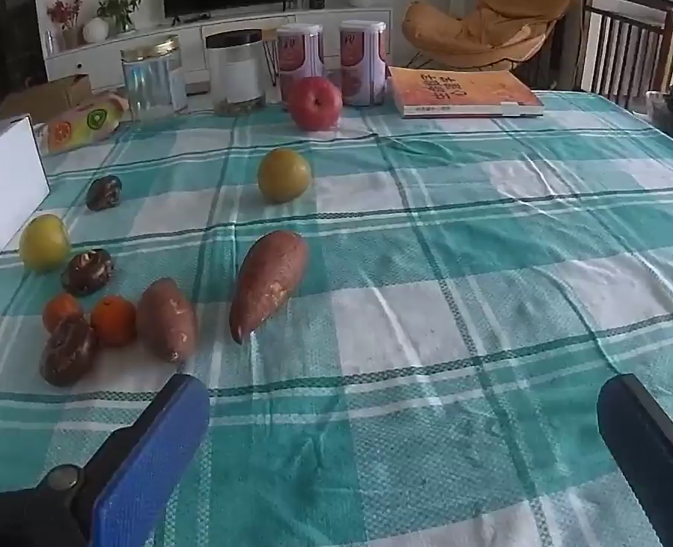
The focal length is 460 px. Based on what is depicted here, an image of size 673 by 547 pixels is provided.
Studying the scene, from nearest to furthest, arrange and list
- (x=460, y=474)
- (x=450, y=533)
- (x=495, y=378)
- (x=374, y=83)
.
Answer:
(x=450, y=533) → (x=460, y=474) → (x=495, y=378) → (x=374, y=83)

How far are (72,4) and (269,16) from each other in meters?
1.468

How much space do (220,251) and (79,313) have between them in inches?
5.01

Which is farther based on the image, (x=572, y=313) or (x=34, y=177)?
(x=34, y=177)

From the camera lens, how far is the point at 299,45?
571 millimetres

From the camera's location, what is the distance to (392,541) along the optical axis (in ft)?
0.603

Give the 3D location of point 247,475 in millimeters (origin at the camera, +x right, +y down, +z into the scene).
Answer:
(-47, 102, 215)

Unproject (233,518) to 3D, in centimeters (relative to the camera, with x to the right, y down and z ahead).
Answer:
(-5.2, 11.7, 19.6)

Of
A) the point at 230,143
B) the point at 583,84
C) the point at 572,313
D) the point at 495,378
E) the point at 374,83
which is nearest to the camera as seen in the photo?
the point at 495,378

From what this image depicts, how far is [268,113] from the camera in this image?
63.6cm

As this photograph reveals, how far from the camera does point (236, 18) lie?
255.1 cm

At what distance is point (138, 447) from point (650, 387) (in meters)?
0.272

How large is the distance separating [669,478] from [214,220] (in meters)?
0.394

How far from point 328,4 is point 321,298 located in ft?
9.564

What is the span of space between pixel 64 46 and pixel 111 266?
10.684 ft

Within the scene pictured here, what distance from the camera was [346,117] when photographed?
603mm

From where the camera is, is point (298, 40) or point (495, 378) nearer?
point (495, 378)

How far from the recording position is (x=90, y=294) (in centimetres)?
33.0

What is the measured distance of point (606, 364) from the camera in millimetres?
247

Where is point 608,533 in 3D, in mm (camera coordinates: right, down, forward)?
(123, 127, 165)

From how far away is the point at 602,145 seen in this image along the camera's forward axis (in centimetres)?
50.7

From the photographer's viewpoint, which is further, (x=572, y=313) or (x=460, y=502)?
(x=572, y=313)

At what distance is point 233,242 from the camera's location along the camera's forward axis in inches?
14.80
